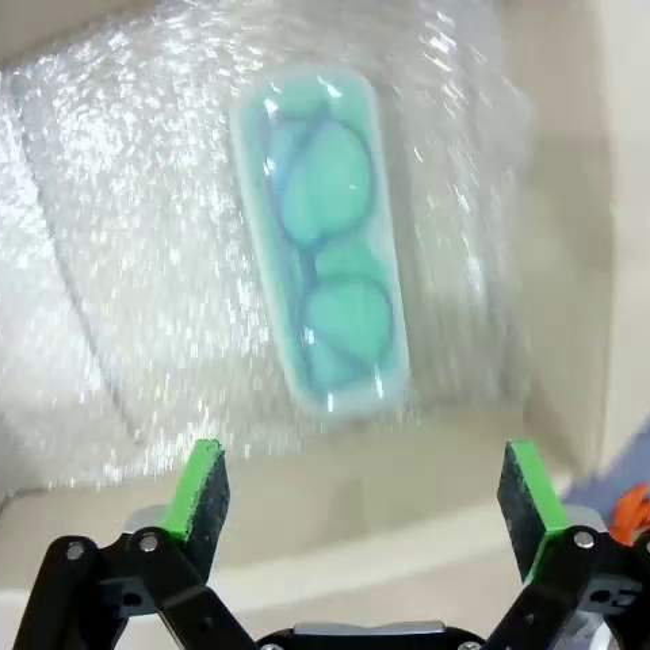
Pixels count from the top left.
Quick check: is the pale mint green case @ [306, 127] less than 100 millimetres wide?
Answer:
yep
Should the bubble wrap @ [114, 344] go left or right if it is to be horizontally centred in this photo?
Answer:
right
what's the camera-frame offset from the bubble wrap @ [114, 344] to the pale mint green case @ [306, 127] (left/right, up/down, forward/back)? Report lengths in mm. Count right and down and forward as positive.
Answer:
[+111, -103, -32]
